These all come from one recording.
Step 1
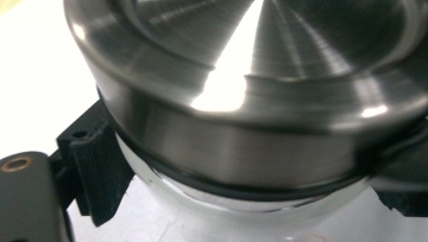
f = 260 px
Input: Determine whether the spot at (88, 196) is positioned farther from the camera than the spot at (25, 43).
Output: nope
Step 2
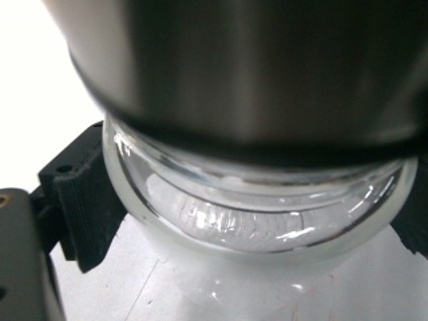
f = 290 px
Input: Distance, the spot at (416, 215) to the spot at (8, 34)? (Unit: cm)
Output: 38.1
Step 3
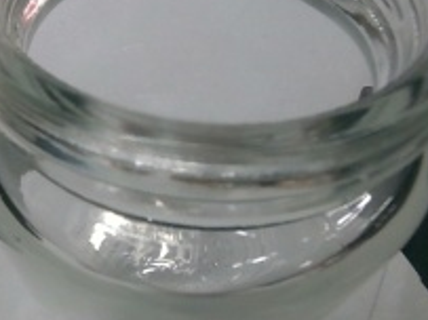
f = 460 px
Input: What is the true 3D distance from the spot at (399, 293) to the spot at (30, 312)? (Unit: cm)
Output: 14.0
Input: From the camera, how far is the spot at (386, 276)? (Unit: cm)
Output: 18.9
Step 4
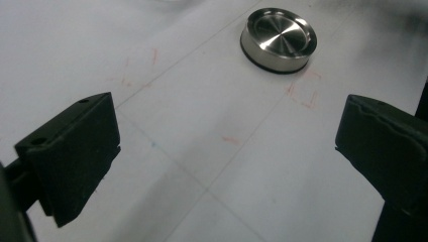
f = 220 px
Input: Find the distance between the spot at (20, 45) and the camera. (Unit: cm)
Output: 18.2
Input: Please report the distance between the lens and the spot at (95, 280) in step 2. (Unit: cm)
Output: 19.0
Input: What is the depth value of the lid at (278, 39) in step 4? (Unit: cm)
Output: 20.6
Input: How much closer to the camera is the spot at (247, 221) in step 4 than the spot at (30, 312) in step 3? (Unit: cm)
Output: 2.2
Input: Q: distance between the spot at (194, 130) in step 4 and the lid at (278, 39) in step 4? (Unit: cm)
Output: 11.9
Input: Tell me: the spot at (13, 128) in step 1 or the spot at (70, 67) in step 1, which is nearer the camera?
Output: spot at (13, 128) in step 1
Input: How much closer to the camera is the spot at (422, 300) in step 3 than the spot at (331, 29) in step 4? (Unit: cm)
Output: 7.3
